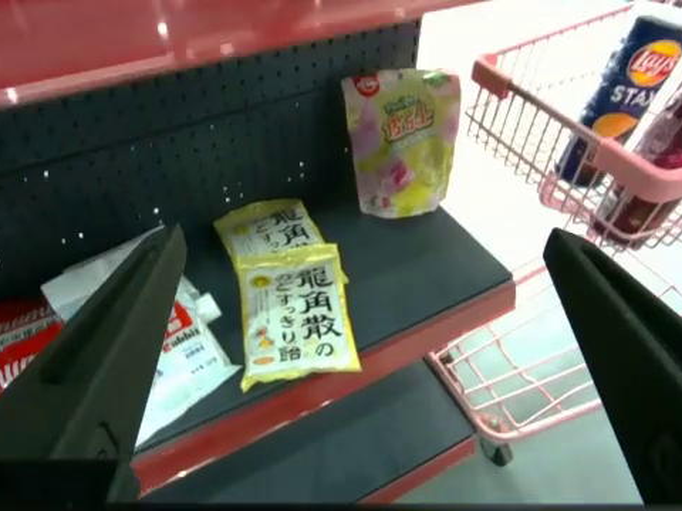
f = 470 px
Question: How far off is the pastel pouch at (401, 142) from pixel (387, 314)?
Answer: Looks like 23.8 centimetres.

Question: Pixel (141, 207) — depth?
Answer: The camera is 60.6 centimetres from pixel (141, 207).

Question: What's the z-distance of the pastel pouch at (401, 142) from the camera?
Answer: Its depth is about 64.1 centimetres.

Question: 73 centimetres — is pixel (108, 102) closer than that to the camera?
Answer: Yes

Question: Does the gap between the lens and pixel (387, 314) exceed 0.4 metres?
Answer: Yes

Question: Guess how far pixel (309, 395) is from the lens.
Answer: The camera is 51.6 centimetres from pixel (309, 395).

